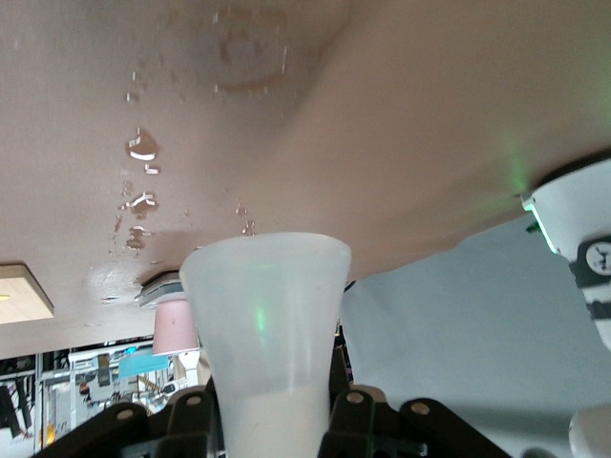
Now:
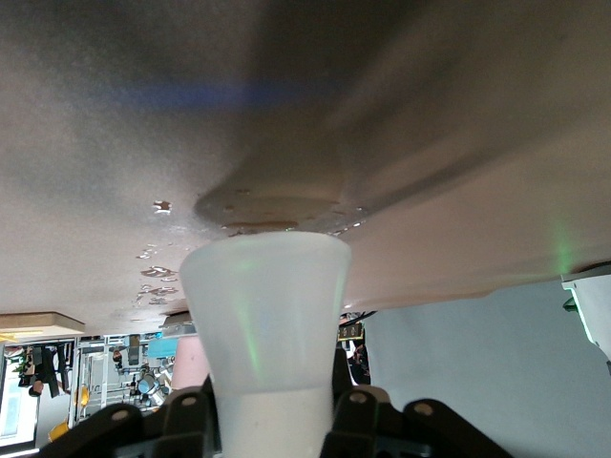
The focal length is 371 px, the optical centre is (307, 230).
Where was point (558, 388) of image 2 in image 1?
[527, 341]
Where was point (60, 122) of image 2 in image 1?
out of view
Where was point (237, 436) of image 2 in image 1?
moved
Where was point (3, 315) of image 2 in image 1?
out of view
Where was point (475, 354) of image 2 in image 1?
[449, 323]
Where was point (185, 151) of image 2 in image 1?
out of view
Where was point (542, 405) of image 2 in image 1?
[515, 360]
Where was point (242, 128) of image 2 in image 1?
out of view
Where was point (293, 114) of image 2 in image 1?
out of view
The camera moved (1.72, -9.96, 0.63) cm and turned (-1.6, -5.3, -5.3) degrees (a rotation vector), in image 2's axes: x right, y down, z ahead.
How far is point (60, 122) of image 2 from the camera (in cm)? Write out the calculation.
Match in image 1: out of view, so can't triangulate
Depth by eye ≈ 7.5 cm
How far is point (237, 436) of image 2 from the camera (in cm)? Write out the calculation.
Match in image 1: it moved, so can't triangulate
Depth by eye ≈ 11.5 cm
